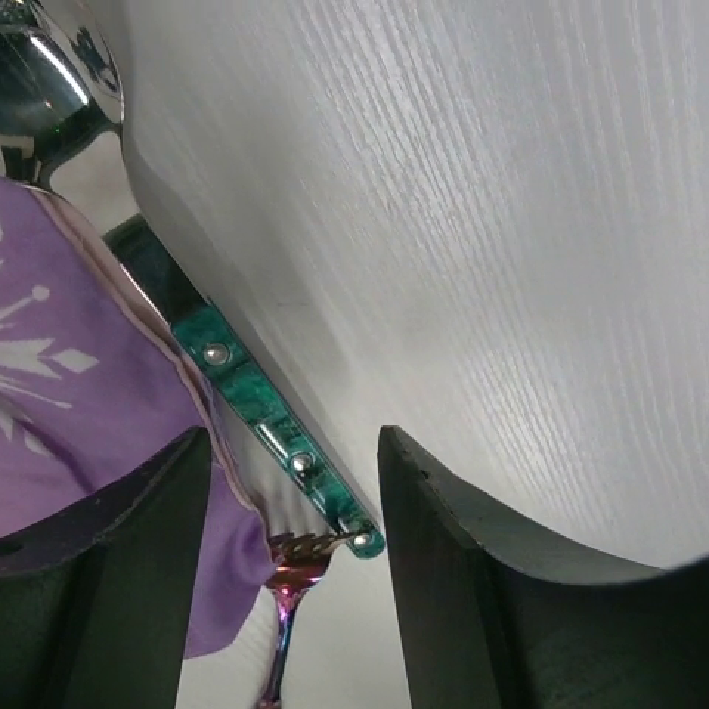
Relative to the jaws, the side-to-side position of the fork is 0.2 centimetres to the right.
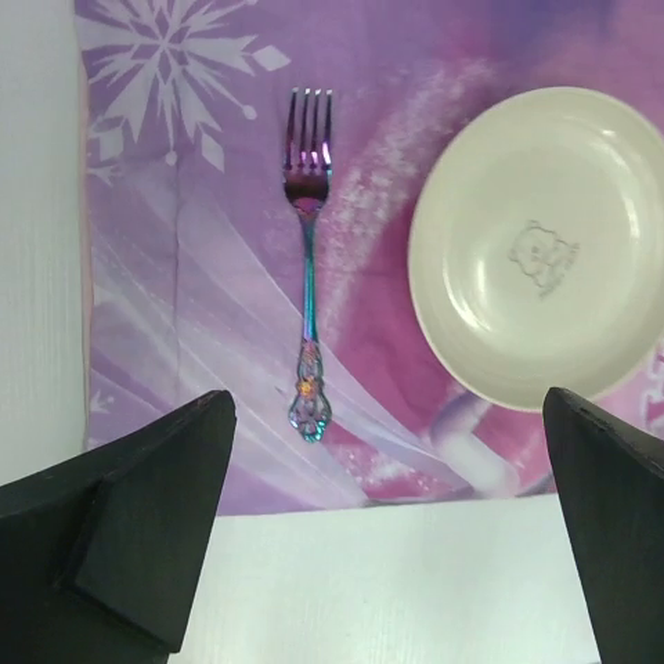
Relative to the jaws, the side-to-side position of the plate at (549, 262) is 10.6 centimetres to the right.
